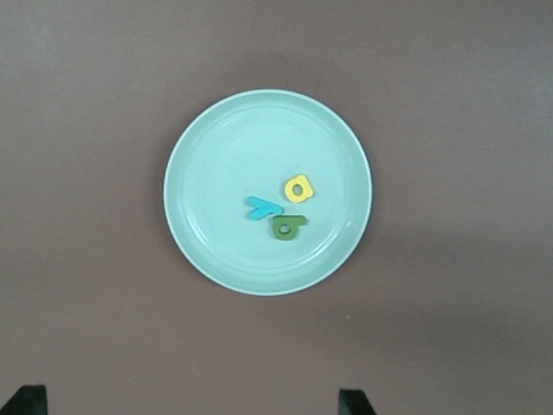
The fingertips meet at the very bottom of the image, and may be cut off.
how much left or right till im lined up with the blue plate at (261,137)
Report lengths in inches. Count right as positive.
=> 1.8
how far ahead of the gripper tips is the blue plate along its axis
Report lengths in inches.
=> 13.0
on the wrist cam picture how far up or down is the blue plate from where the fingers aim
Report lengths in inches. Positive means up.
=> 4.0
